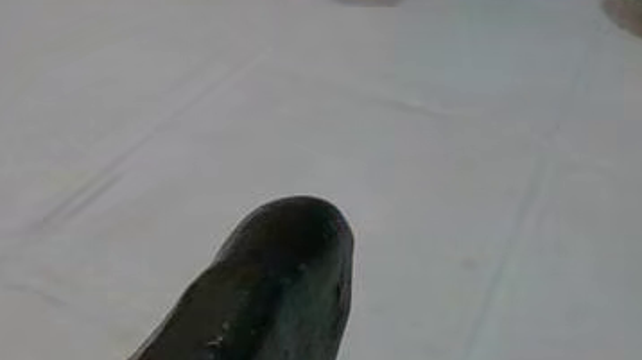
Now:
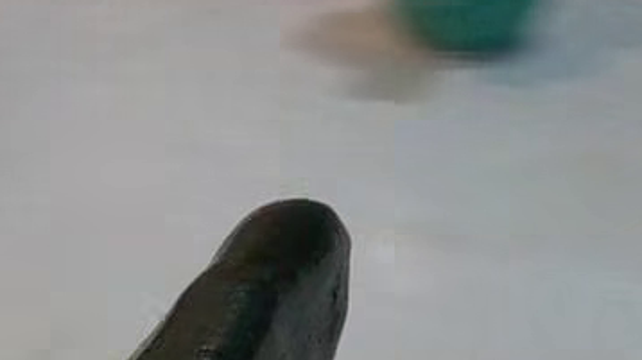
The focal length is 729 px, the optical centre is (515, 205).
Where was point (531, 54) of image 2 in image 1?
out of view
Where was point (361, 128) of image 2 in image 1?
[346, 30]
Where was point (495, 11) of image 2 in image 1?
out of view
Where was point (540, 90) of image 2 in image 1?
[510, 0]
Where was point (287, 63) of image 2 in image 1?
out of view
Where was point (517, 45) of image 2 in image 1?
out of view
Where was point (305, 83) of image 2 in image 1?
out of view
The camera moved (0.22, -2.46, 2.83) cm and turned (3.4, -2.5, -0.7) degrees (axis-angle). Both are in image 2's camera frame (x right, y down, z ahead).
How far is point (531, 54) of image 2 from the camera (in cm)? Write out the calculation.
Match in image 1: out of view, so can't triangulate
Estimated depth ~ 32.8 cm
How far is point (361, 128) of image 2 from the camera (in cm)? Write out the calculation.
Match in image 1: (346, 30)
Lens distortion: small
Corrected for the turn = (346, 30) rotated by (-3.4, 2.5, 0.7) degrees = (383, 75)
Parallax in y = 75 - 128 = -53 px
Pixels from centre = 75 - 205 = -130 px
Depth = (focal length * move down - pixels from centre * move ahead) / parallax = (729 * (-2.46) - (-130) * 2.83) / (-53) = (-1793.34 - (-367.9)) / (-53) = -1425.44 / (-53) = 26.9 cm
